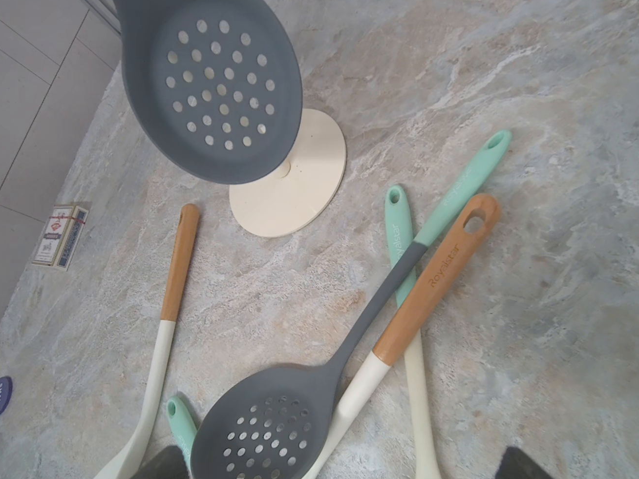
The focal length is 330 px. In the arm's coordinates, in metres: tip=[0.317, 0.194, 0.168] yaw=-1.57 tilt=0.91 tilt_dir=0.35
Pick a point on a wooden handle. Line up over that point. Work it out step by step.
Wooden handle: pixel (459, 246)
Going straight down, the gripper lands at: (430, 432)
Offset right in the picture ≈ 0.035 m
Offset up in the picture ≈ 0.108 m
Picture right, in the arm's axes = (cos(yaw), sin(yaw)) = (cos(-1.57), sin(-1.57)) = (0.001, -1.000)
Picture up, in the arm's axes = (-sin(yaw), cos(yaw)) = (1.000, 0.001)
Move = offset right × picture right + offset up × picture up = 0.035 × (0.001, -1.000) + 0.108 × (1.000, 0.001) = (0.108, -0.035) m
Target = tip + move = (0.317, 0.194) + (0.108, -0.035) = (0.425, 0.159) m
Distance to move = √(0.108² + (-0.035)²) = 0.114 m
Lined up to begin with (within 0.02 m)? 0.114 ≥ 0.02, so no
